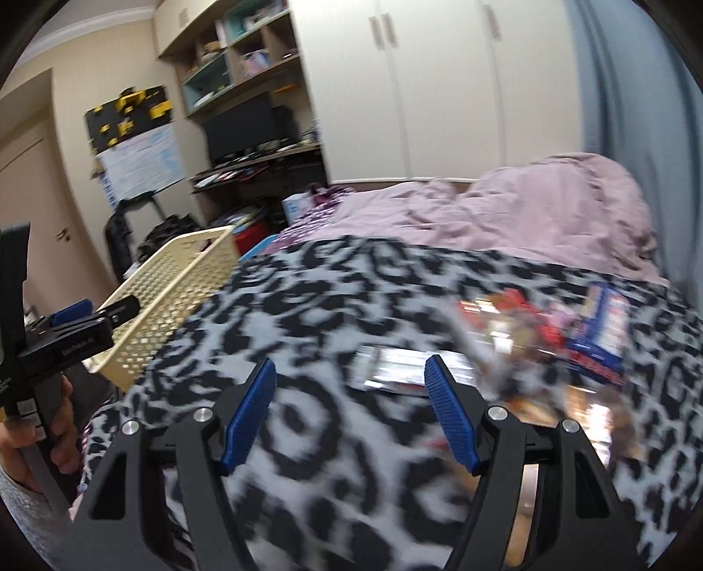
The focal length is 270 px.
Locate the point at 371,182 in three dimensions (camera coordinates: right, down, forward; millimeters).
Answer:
(106, -549, 1313)

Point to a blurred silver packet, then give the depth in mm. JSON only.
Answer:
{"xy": [396, 369], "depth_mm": 181}

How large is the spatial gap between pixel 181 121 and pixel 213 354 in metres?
2.568

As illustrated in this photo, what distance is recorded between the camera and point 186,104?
5.476ft

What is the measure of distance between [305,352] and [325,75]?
1.374 meters

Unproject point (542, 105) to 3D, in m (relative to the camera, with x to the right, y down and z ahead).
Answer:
(0.787, -0.755, 0.695)

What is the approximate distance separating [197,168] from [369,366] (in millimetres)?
2591

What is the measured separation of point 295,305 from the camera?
0.913 feet

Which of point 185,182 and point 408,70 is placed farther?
point 185,182

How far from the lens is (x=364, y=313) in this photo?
0.250 metres

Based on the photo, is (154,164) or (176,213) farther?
(176,213)

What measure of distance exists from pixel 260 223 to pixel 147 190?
1.093 meters

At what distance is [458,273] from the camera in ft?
0.874

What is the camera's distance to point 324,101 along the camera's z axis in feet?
3.684

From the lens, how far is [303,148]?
4.551 ft

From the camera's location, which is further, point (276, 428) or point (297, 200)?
point (297, 200)

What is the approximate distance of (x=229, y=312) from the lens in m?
0.288

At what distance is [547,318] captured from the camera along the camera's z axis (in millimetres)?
177
